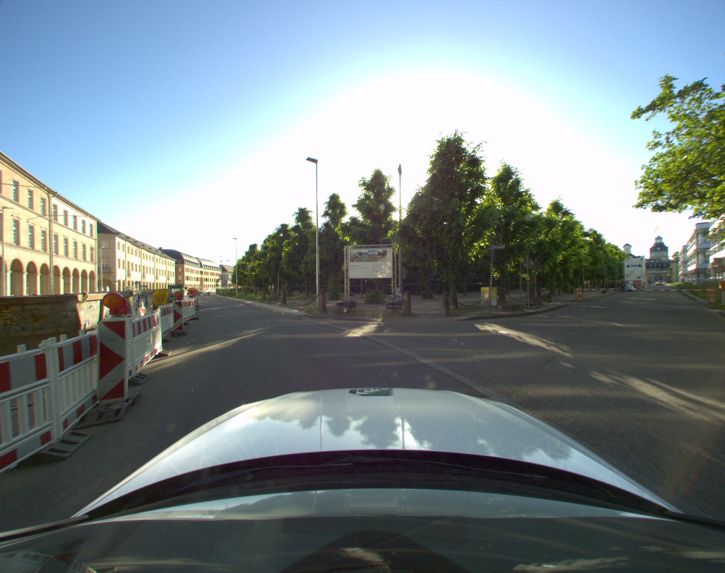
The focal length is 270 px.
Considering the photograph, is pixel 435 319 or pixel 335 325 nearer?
pixel 335 325

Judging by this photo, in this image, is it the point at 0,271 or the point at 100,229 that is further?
the point at 100,229

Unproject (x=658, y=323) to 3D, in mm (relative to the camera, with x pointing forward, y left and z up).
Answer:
(9738, -10453, -1354)

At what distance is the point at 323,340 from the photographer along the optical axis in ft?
25.6

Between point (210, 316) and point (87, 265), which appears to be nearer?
point (210, 316)

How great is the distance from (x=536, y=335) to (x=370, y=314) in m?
7.26

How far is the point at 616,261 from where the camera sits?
5555cm

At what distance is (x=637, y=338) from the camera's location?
7.19 metres

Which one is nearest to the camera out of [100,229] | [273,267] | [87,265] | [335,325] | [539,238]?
[335,325]

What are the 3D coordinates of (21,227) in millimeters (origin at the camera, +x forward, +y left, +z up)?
(27494, 35081, 5749)

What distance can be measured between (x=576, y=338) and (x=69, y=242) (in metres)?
57.2

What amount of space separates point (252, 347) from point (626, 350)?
346 inches

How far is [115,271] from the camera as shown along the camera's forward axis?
57891mm

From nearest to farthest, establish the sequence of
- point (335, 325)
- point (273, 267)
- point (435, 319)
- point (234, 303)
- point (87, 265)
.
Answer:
1. point (335, 325)
2. point (435, 319)
3. point (234, 303)
4. point (273, 267)
5. point (87, 265)

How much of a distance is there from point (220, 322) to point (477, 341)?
11.3 m

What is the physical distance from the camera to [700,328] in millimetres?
8681

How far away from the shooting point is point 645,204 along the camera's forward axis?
42.4ft

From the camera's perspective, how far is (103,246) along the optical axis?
186ft

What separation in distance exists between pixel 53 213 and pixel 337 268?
127 feet

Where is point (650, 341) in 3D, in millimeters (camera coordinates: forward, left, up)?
(6760, -7048, -1391)

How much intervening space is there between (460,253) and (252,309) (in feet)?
47.3

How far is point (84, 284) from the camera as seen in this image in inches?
1703

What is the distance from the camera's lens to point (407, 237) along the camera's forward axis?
14.2 meters
